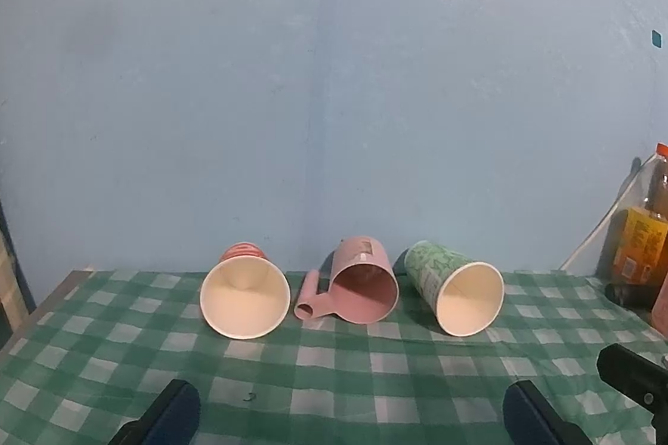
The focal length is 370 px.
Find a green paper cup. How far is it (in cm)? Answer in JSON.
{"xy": [463, 291], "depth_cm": 43.3}
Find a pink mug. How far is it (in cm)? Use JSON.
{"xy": [363, 289], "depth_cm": 42.7}
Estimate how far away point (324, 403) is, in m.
0.291
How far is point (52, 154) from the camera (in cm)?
36.8
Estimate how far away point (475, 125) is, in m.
0.433
